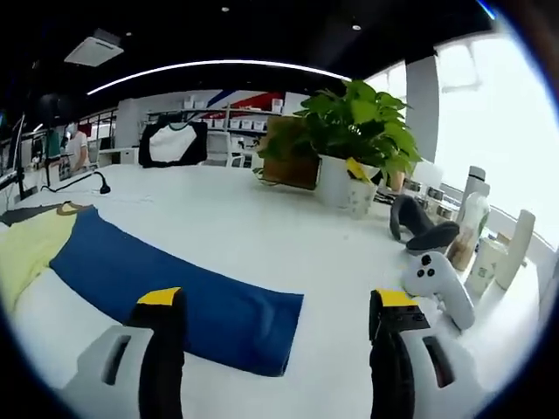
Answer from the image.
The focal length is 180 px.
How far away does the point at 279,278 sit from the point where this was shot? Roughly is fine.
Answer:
19 cm
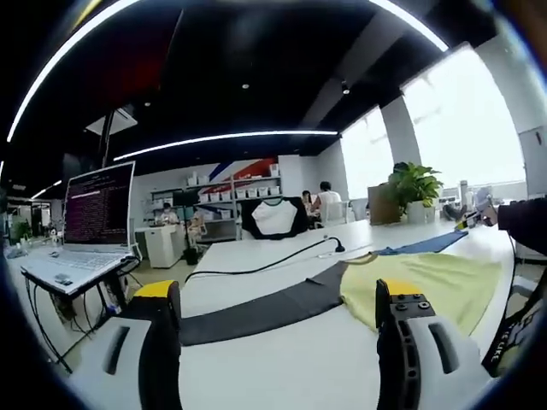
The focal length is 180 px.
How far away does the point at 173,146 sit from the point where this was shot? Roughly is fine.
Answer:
406 cm
